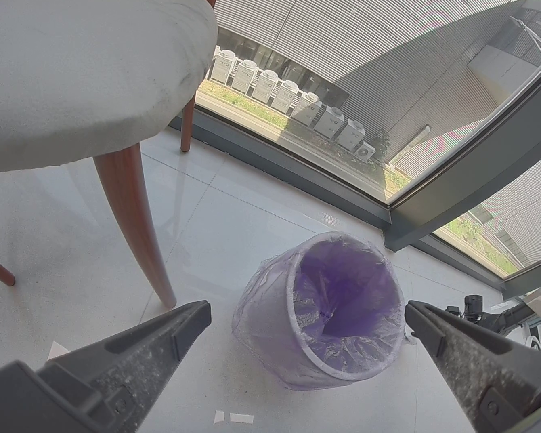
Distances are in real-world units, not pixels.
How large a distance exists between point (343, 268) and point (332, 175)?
426 mm

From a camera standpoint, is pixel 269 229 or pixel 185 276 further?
pixel 269 229

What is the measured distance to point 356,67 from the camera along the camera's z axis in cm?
42.5

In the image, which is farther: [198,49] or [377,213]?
[377,213]

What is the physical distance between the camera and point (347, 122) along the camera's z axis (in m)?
0.555

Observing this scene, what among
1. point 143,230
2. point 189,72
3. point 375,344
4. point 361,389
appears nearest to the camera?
point 189,72

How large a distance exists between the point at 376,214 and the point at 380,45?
550mm

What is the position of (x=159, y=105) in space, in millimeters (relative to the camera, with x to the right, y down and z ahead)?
(-48, -45, 77)

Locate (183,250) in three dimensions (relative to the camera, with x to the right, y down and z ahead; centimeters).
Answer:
(-19.9, 7.8, 46.6)

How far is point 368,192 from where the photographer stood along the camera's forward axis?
727 mm

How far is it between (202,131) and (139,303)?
486 millimetres

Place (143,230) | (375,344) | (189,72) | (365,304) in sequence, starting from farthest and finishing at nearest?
1. (365,304)
2. (375,344)
3. (143,230)
4. (189,72)

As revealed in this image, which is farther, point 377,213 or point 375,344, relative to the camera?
point 377,213

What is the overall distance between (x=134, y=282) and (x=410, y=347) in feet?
2.597

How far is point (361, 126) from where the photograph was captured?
0.549 m

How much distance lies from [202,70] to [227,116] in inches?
23.42

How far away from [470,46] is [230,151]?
72.9cm

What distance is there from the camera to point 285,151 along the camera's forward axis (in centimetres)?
67.8

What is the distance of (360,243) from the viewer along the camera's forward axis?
0.335 meters

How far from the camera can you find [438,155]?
0.524m

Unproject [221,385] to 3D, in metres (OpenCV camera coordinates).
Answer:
(-0.105, 0.330, 0.349)

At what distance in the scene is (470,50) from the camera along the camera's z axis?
0.885 feet

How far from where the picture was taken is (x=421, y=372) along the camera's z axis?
1.597 feet
